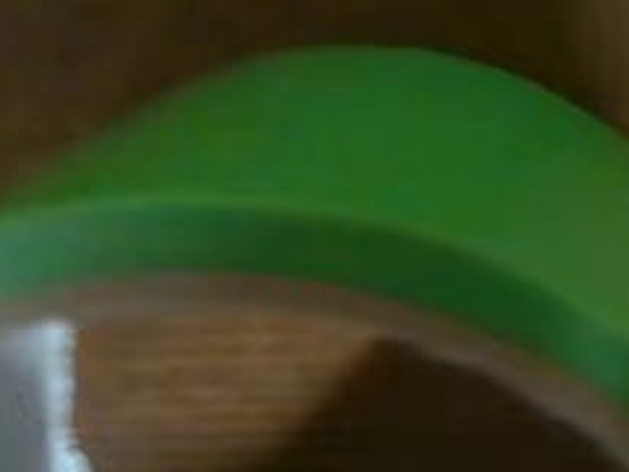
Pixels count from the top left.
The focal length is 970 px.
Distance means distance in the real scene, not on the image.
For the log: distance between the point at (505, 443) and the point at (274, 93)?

Around 55 mm.

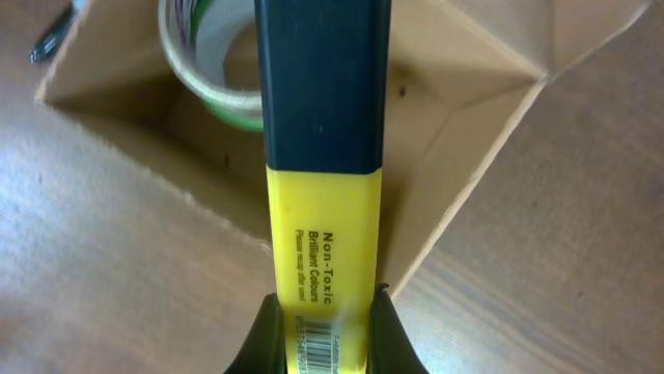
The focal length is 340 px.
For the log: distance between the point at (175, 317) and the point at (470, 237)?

Around 243 mm.

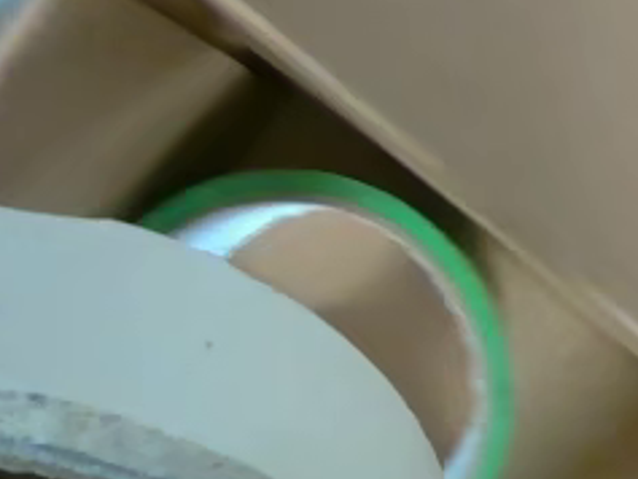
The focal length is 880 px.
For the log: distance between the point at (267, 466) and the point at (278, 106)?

Around 163 mm.

